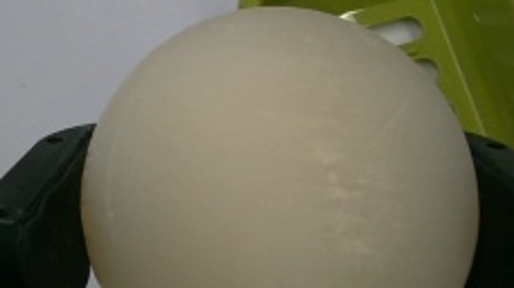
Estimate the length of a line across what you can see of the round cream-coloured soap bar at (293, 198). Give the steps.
Real size ≈ 6.2 cm
Endpoints: (84, 198), (474, 198)
Size in pixels = 474 − 84 = 390 px
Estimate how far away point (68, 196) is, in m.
0.08
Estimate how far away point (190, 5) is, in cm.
20.2
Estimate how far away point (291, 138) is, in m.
0.07
